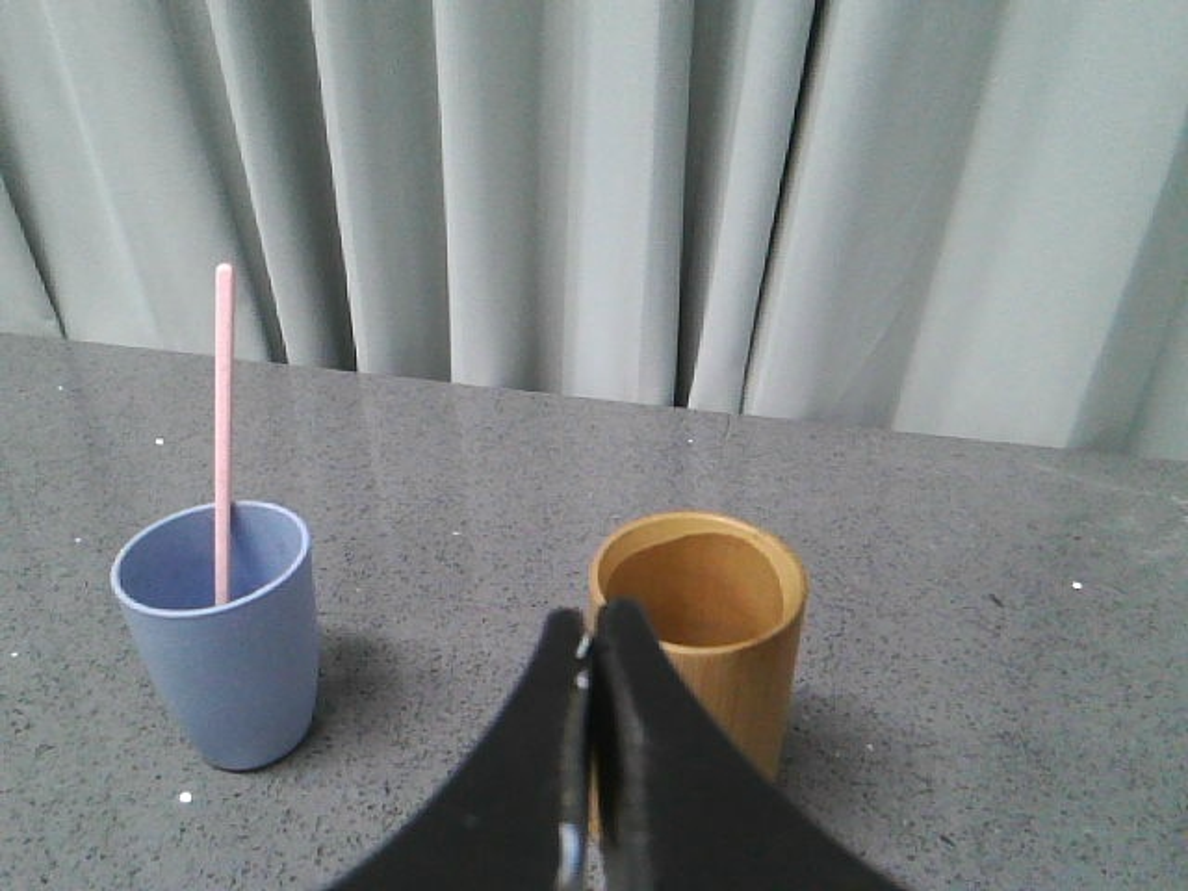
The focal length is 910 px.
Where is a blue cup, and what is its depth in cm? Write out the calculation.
Position in the image: (232, 667)
Opposite edges: (206, 506), (228, 769)
Size in the image = sqrt((228 - 206)^2 + (769 - 506)^2) = 264 px
Real size: about 11.7 cm
Distance = focal length * real size / size in the image = 910 * 11.7 / 264 = 40.3 cm
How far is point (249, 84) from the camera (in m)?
0.67
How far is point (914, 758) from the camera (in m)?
0.43
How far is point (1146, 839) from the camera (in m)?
0.39
